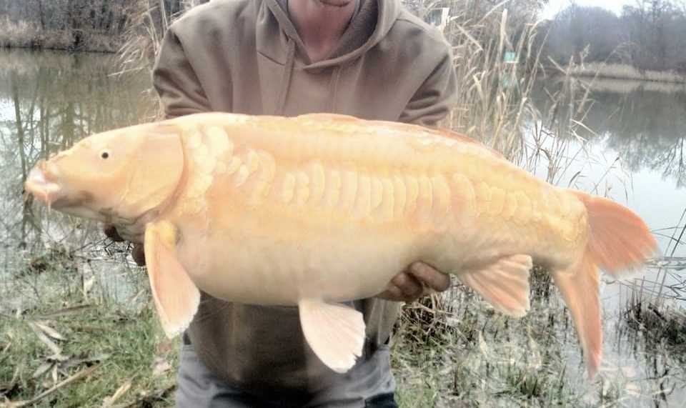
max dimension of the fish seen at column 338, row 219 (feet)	2.7
